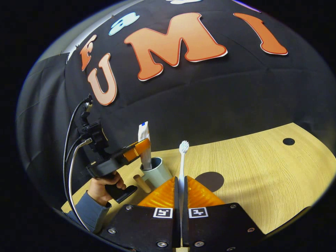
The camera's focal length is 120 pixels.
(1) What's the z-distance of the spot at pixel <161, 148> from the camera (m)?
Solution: Around 0.598 m.
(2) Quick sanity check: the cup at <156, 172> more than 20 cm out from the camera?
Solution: yes
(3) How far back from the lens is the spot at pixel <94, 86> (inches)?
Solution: That's 21.9 in.
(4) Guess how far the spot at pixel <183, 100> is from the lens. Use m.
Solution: Around 0.425 m.
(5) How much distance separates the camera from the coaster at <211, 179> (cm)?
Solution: The coaster at <211, 179> sits about 26.7 cm away.
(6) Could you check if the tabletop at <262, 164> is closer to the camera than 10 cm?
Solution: no
